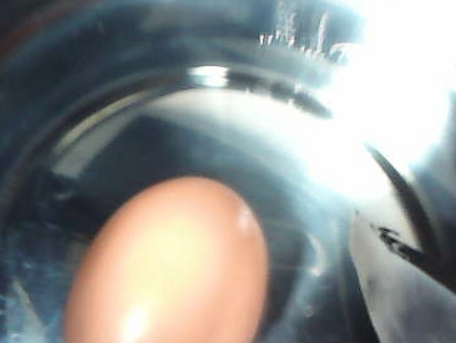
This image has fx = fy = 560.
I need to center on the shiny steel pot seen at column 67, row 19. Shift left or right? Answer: Left, I think.
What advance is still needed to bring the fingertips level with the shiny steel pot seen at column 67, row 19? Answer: About 4.7 cm.
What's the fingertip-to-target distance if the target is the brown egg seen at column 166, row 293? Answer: About 2.2 cm straight-line.
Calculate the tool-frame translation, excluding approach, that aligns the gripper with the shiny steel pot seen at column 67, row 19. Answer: Shift 2.8 cm to the left and 4.3 cm up.
